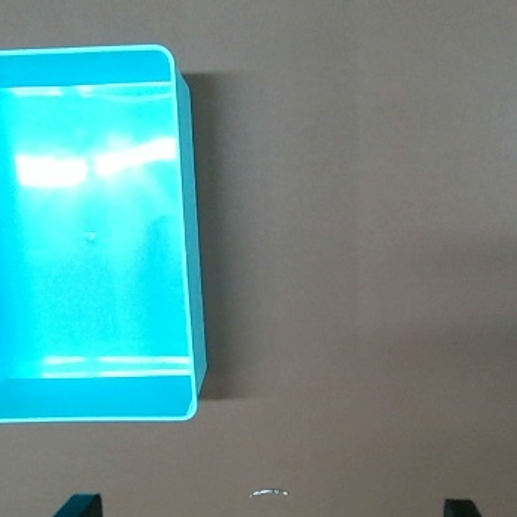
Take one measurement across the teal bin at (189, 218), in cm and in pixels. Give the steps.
True size: about 32.1 cm
Edge pixels: (35, 49), (57, 421)
Size in pixels = sqrt((57 - 35)^2 + (421 - 49)^2) = 373 px
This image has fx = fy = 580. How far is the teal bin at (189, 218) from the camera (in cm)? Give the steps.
Depth = focal length * true size / size in pixels = 580 * 32.1 / 373 = 49.9 cm
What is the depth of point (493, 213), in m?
0.583
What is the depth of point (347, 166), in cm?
57.5
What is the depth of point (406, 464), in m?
0.641
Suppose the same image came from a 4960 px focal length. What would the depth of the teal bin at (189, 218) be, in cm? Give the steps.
Depth = focal length * true size / size in pixels = 4960 * 32.1 / 373 = 426.9 cm
